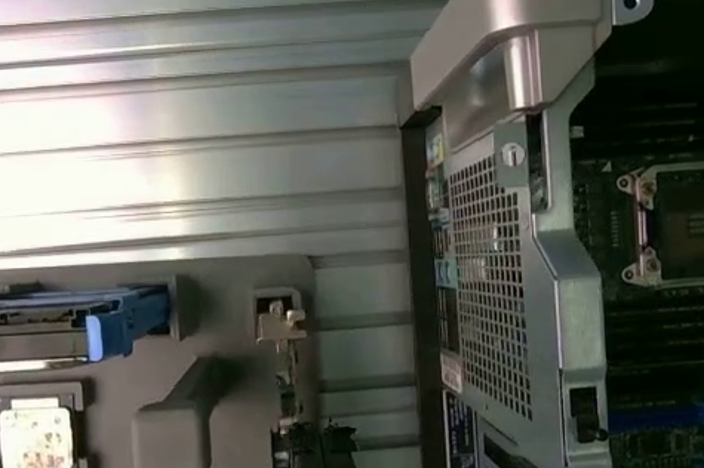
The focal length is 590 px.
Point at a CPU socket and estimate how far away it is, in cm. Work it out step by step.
Location: (695, 208)
Endpoints: (689, 163), (695, 284)
Apparent span = sqrt((695 - 689)**2 + (284 - 163)**2) = 121 px
Actual span ~ 7.5 cm
Distance from the camera = focal length * actual span / apparent span = 590 * 7.5 / 121 = 36.6 cm
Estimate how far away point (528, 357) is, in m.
0.233
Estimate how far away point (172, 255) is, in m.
0.373
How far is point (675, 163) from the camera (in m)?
0.355
